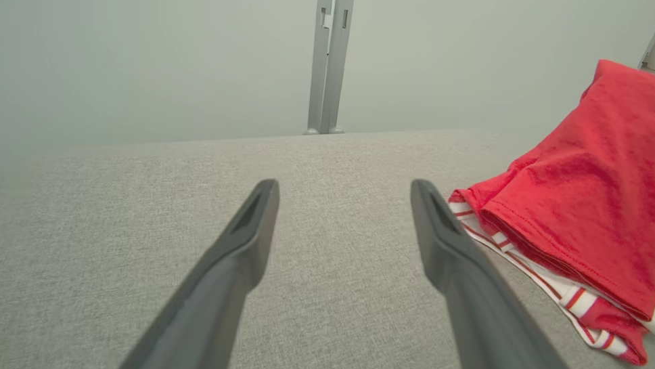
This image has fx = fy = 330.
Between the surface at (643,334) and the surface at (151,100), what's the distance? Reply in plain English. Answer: As the crow flies, the surface at (643,334) to the surface at (151,100) is 29.4 in.
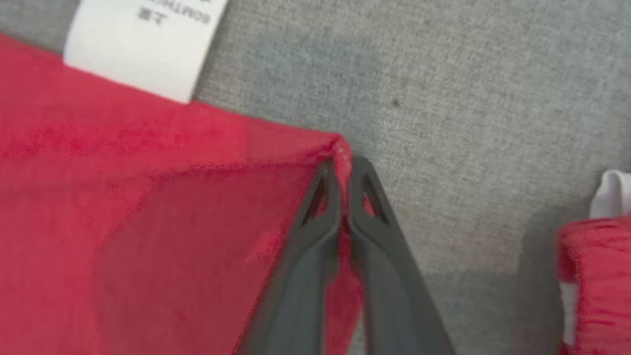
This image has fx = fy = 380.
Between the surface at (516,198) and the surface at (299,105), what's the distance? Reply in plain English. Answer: As the crow flies, the surface at (516,198) to the surface at (299,105) is 2.6 in.
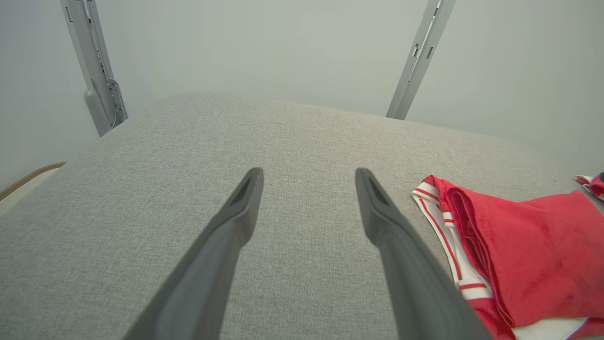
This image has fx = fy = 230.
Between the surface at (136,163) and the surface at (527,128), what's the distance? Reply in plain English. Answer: As the crow flies, the surface at (136,163) to the surface at (527,128) is 47.0 in.
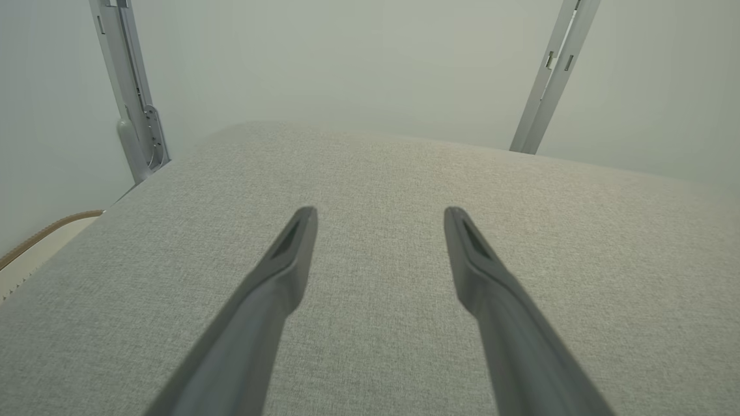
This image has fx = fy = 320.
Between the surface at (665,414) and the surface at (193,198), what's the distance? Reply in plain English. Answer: As the crow flies, the surface at (665,414) to the surface at (193,198) is 16.9 in.
